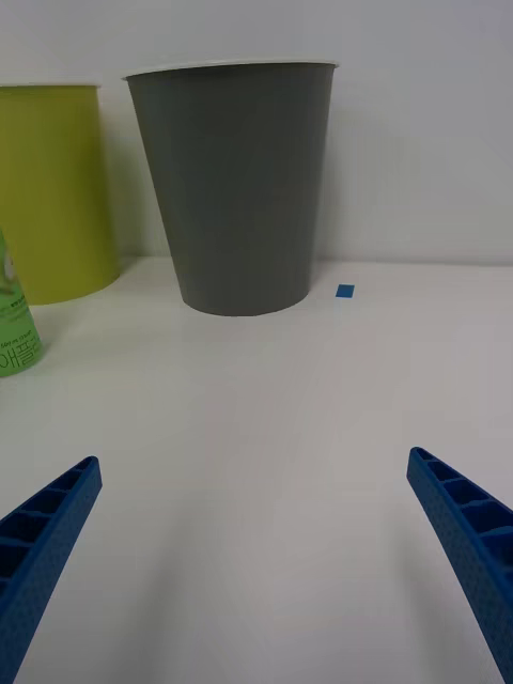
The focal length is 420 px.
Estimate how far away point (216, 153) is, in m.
0.363
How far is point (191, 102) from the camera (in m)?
0.340
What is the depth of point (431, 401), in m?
0.316
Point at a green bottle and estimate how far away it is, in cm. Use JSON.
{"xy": [20, 343], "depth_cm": 37.0}
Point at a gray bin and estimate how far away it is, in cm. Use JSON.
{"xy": [235, 176], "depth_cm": 37.5}
